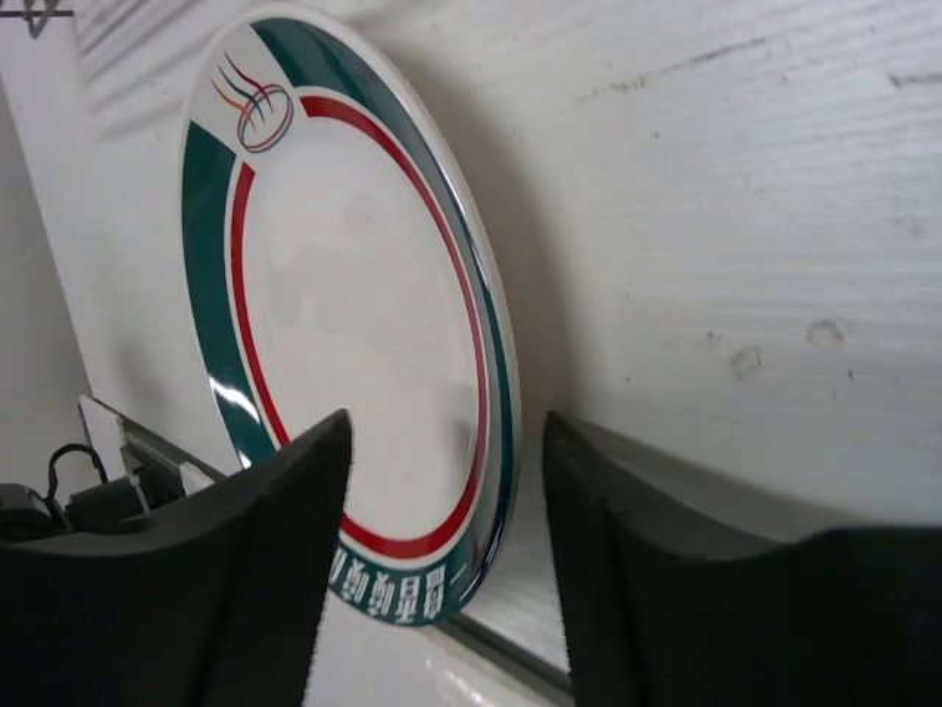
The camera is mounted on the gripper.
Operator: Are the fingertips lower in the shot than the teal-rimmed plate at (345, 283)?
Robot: Yes
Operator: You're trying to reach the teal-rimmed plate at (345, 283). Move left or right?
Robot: Left
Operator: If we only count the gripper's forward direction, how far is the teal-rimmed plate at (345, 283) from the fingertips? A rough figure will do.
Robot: 6 cm
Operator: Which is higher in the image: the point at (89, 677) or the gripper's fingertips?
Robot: The gripper's fingertips
